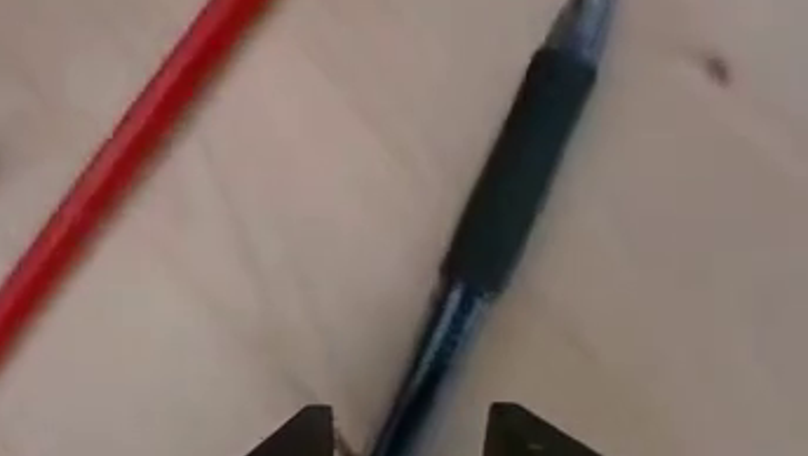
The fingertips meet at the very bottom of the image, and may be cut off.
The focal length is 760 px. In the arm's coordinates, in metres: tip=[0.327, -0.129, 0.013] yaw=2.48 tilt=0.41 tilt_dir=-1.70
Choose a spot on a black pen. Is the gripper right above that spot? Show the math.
Black pen: pixel (475, 278)
Spot straight below the gripper: (425, 426)
Offset right in the image ≈ 0.008 m
Offset up in the image ≈ 0.024 m
Image right, in the arm's axes = (cos(yaw), sin(yaw)) = (cos(2.48), sin(2.48)) = (-0.789, 0.614)
Image up, in the arm's axes = (-sin(yaw), cos(yaw)) = (-0.614, -0.789)
Move = offset right * image right + offset up * image up = 0.008 * (-0.789, 0.614) + 0.024 * (-0.614, -0.789) = (-0.021, -0.014) m
New position = tip + move = (0.327, -0.129) + (-0.021, -0.014) = (0.306, -0.143) m
Length of the move = sqrt((-0.021)^2 + (-0.014)^2) = 0.025 m
Lined up (within 0.02 m)? 0.025 >= 0.02, so no
